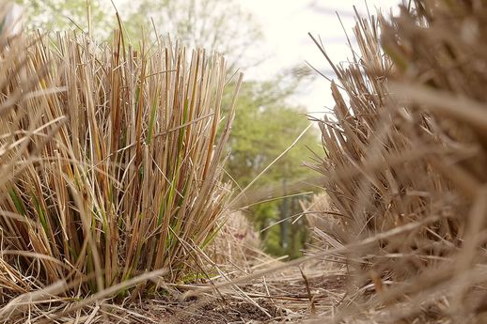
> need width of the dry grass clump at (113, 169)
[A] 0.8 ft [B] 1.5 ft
B
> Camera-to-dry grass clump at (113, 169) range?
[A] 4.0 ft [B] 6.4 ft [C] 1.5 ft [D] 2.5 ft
A
